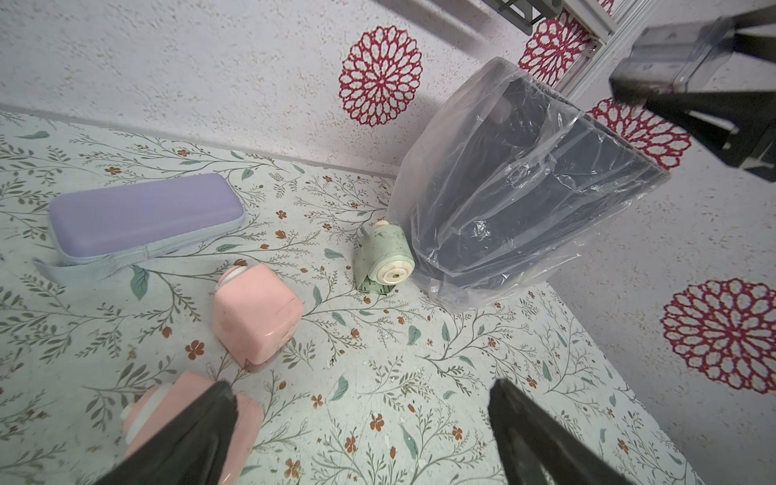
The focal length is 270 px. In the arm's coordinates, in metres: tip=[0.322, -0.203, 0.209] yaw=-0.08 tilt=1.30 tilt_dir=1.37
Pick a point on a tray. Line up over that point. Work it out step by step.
Tray: pixel (680, 46)
Where the gripper would land: (272, 477)
Offset right in the picture ≈ 0.217 m
Offset up in the picture ≈ 0.231 m
Picture right, in the arm's axes = (cos(yaw), sin(yaw)) = (cos(-0.08), sin(-0.08)) = (0.997, -0.080)
Picture up, in the arm's axes = (-sin(yaw), cos(yaw)) = (0.080, 0.997)
Move = offset right * picture right + offset up * picture up = 0.217 * (0.997, -0.080) + 0.231 * (0.080, 0.997) = (0.235, 0.213) m
Target = tip + move = (0.322, -0.203) + (0.235, 0.213) = (0.557, 0.010) m
Distance to move = sqrt(0.235^2 + 0.213^2) = 0.317 m
Lined up to begin with (within 0.02 m)? 0.317 >= 0.02, so no
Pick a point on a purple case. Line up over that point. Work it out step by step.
Purple case: pixel (142, 218)
Where the gripper would land: (272, 477)
Offset right in the picture ≈ -0.180 m
Offset up in the picture ≈ 0.176 m
Picture right, in the arm's axes = (cos(yaw), sin(yaw)) = (cos(-0.08), sin(-0.08)) = (0.997, -0.080)
Picture up, in the arm's axes = (-sin(yaw), cos(yaw)) = (0.080, 0.997)
Move = offset right * picture right + offset up * picture up = -0.180 * (0.997, -0.080) + 0.176 * (0.080, 0.997) = (-0.165, 0.190) m
Target = tip + move = (0.322, -0.203) + (-0.165, 0.190) = (0.157, -0.013) m
Distance to move = sqrt((-0.165)^2 + 0.190^2) = 0.252 m
Lined up to begin with (within 0.02 m)? 0.252 >= 0.02, so no
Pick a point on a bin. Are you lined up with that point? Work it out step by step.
Bin: pixel (525, 201)
Where the gripper would land: (272, 477)
Offset right in the picture ≈ 0.194 m
Offset up in the picture ≈ 0.213 m
Picture right, in the arm's axes = (cos(yaw), sin(yaw)) = (cos(-0.08), sin(-0.08)) = (0.997, -0.080)
Picture up, in the arm's axes = (-sin(yaw), cos(yaw)) = (0.080, 0.997)
Move = offset right * picture right + offset up * picture up = 0.194 * (0.997, -0.080) + 0.213 * (0.080, 0.997) = (0.210, 0.197) m
Target = tip + move = (0.322, -0.203) + (0.210, 0.197) = (0.532, -0.006) m
Distance to move = sqrt(0.210^2 + 0.197^2) = 0.288 m
Lined up (within 0.02 m)? 0.288 >= 0.02, so no
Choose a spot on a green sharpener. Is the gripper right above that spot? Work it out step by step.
Green sharpener: pixel (386, 256)
Where the gripper would land: (272, 477)
Offset right in the picture ≈ 0.077 m
Offset up in the picture ≈ 0.196 m
Picture right, in the arm's axes = (cos(yaw), sin(yaw)) = (cos(-0.08), sin(-0.08)) = (0.997, -0.080)
Picture up, in the arm's axes = (-sin(yaw), cos(yaw)) = (0.080, 0.997)
Move = offset right * picture right + offset up * picture up = 0.077 * (0.997, -0.080) + 0.196 * (0.080, 0.997) = (0.092, 0.189) m
Target = tip + move = (0.322, -0.203) + (0.092, 0.189) = (0.414, -0.014) m
Distance to move = sqrt(0.092^2 + 0.189^2) = 0.210 m
Lined up (within 0.02 m)? 0.210 >= 0.02, so no
